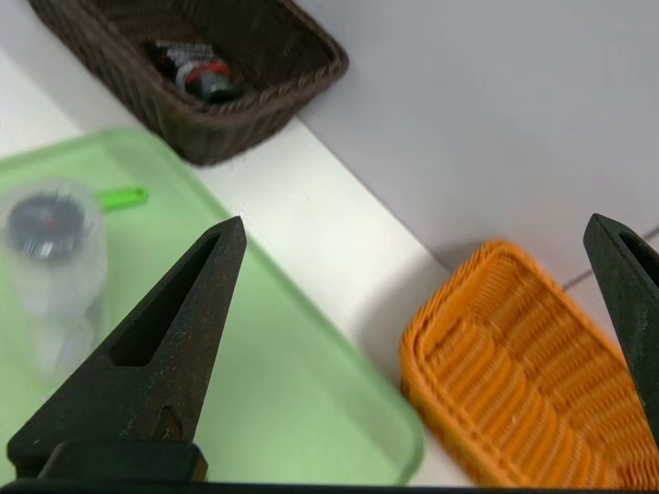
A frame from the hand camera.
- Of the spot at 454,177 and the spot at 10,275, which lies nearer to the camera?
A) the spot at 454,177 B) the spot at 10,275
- B
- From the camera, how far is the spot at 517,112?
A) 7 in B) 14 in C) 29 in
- B
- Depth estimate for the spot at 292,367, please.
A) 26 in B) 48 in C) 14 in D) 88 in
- C
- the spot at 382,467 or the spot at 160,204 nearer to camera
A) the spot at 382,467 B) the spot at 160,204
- A
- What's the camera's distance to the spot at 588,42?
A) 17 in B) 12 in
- B
